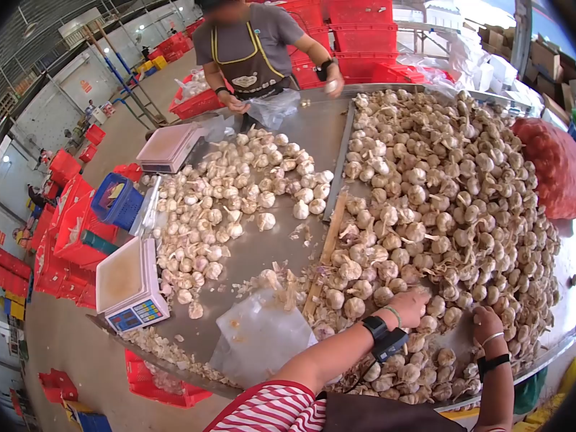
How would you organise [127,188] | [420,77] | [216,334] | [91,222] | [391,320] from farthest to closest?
1. [420,77]
2. [91,222]
3. [127,188]
4. [216,334]
5. [391,320]

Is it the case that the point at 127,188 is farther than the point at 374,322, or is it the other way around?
the point at 127,188

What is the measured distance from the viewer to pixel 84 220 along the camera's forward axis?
0.967m

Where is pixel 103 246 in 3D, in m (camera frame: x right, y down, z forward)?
(-0.816, 0.133, 0.720)

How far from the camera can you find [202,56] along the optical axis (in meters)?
0.706

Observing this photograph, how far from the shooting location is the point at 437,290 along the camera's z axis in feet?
1.525

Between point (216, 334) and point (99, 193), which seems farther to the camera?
point (99, 193)

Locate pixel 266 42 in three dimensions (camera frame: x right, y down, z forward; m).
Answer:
(-0.077, -0.673, 0.657)

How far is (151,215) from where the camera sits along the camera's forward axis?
0.794 meters

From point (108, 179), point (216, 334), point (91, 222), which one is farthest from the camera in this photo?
point (91, 222)

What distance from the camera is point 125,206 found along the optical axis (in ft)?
2.560

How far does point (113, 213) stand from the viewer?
28.93 inches

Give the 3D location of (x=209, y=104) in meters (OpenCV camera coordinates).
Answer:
(-0.514, -0.739, 1.258)

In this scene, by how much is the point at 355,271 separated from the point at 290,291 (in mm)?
176

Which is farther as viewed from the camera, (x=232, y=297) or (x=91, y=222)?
(x=91, y=222)

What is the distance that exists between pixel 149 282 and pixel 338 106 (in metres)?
1.026

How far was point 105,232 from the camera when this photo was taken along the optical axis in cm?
111.5

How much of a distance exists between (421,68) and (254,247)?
2.277 m

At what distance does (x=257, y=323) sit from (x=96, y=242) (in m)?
0.784

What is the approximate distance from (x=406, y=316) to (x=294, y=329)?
0.264 metres

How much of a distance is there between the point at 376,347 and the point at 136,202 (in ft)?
3.412

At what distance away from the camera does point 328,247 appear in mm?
598

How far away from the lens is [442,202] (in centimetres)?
49.5
